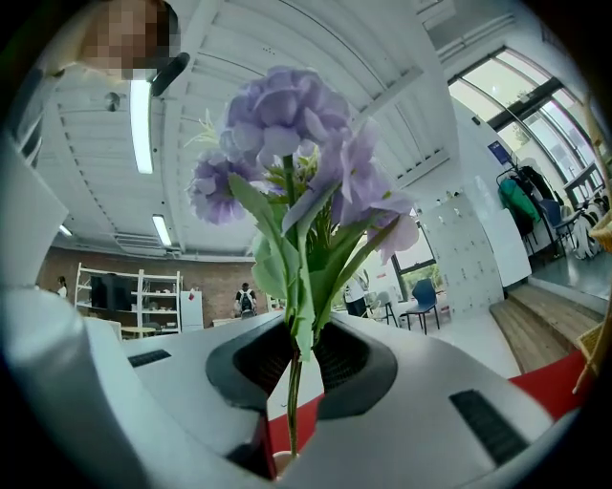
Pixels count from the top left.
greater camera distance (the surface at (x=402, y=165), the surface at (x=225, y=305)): the surface at (x=225, y=305)
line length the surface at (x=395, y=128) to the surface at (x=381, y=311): 3.0 metres
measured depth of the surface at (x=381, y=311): 2.2 metres
